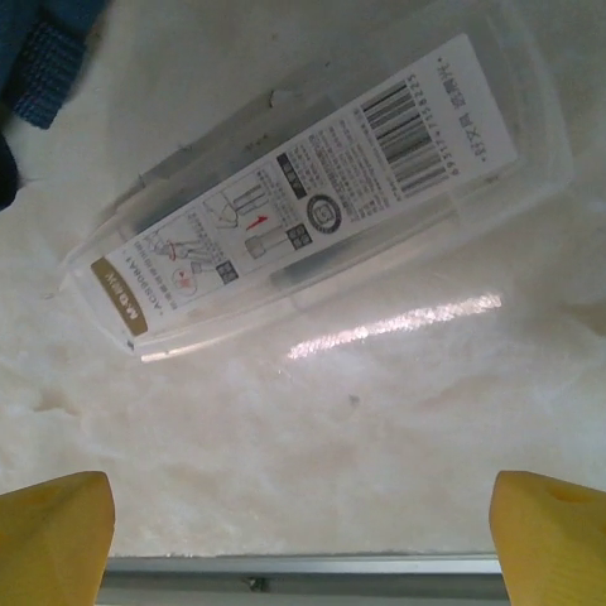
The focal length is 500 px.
- measured depth of the slim bar at pixel (299, 566) (centimeters): 19
- Aim at the slim bar at pixel (299, 566) image vertical direction: down
